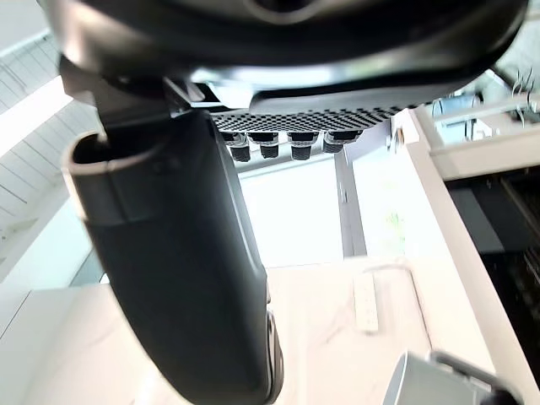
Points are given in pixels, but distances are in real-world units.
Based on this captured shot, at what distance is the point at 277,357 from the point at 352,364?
0.957 metres

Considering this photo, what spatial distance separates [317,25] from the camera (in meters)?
0.040

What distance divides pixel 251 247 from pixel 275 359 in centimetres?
3.9

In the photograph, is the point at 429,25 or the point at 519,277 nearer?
the point at 429,25

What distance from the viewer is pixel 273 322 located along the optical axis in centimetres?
8.3

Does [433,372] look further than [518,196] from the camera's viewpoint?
No

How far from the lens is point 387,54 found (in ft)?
0.143

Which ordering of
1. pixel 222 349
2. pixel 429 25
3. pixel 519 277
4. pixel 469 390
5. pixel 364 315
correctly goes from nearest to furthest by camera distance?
pixel 429 25, pixel 222 349, pixel 469 390, pixel 519 277, pixel 364 315

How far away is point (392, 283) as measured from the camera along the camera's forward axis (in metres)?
1.001

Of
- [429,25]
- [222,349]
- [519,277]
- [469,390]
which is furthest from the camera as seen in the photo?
[519,277]

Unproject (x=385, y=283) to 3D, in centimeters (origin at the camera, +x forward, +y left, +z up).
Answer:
(101.2, -43.2, -30.3)

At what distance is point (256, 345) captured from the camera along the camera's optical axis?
0.223 feet

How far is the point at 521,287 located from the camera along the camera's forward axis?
16.46 inches

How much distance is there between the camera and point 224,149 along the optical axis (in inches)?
2.56

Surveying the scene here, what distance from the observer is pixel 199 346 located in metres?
0.061

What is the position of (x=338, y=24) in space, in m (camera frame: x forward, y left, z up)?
(0.040, -0.010, 0.029)

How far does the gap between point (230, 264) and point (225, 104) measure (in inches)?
1.58

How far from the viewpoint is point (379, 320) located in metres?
0.930

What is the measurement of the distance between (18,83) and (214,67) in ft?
8.733

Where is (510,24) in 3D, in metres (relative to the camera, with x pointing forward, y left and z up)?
(0.042, -0.040, 0.031)

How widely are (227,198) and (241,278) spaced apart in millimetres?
20

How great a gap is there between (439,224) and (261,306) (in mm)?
535

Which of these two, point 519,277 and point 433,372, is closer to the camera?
point 433,372
